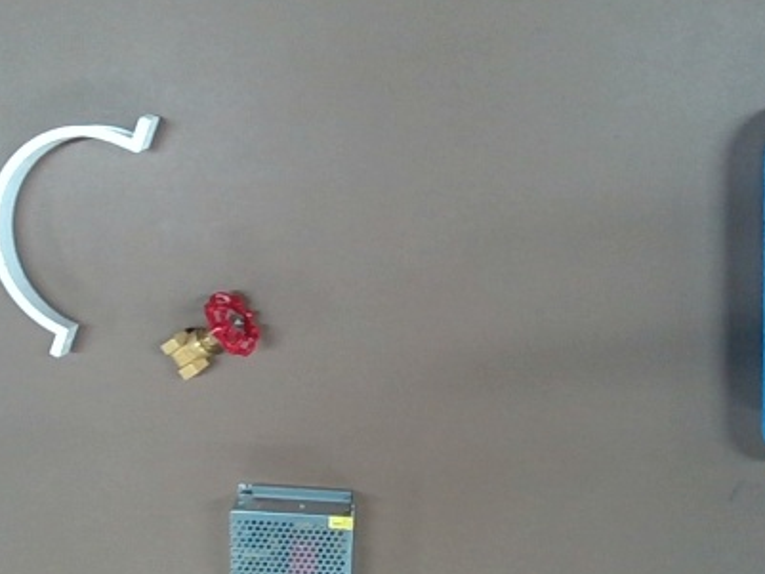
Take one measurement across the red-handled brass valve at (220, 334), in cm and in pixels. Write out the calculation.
True size ≈ 7.7 cm
Edges: (180, 375), (249, 306)
Size in pixels = √((249 − 180)² + (375 − 306)²) = 98 px
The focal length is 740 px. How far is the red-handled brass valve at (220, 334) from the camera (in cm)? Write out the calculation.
Distance from the camera = focal length × true size ÷ size in pixels = 740 × 7.7 ÷ 98 = 58.1 cm
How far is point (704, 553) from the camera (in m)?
0.607
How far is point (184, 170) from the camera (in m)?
0.558
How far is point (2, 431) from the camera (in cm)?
63.3
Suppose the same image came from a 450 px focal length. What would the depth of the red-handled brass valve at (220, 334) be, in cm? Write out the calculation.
Distance from the camera = focal length × true size ÷ size in pixels = 450 × 7.7 ÷ 98 = 35.4 cm
